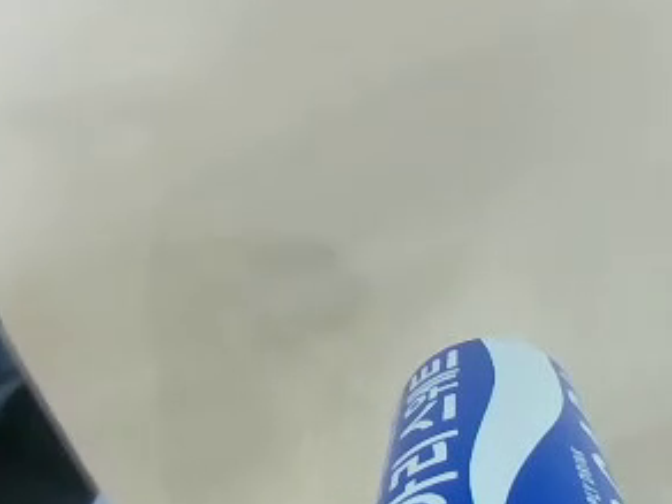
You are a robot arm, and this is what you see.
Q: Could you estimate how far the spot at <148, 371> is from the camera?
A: It's roughly 46.2 cm from the lens.
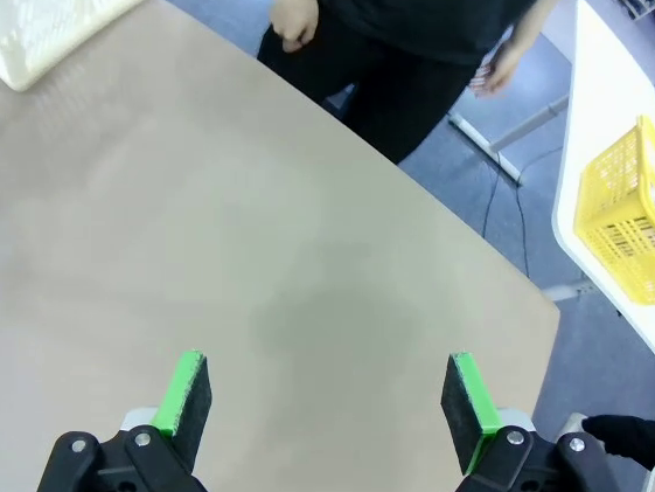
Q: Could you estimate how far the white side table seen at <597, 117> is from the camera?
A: It's roughly 88.8 cm from the lens.
